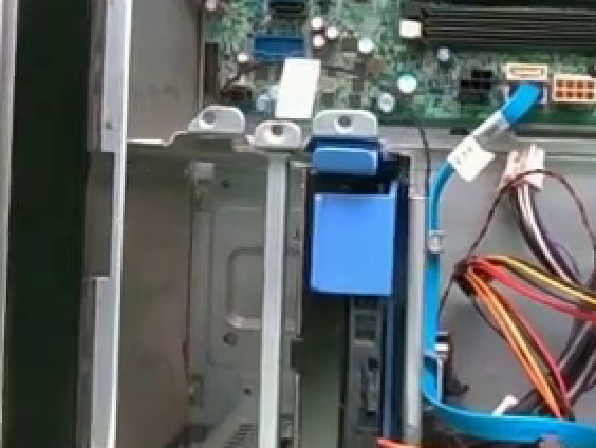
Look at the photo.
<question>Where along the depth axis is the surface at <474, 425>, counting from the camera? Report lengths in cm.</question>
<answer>26.5 centimeters.</answer>
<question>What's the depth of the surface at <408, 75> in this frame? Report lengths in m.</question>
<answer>0.350 meters.</answer>
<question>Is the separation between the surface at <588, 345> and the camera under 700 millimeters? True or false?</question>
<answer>True.</answer>
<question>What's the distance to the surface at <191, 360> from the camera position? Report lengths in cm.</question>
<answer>38.9 centimeters.</answer>
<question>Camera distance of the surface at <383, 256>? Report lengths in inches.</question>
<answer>8.7 inches.</answer>
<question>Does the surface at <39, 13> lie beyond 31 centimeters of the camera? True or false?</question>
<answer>False.</answer>
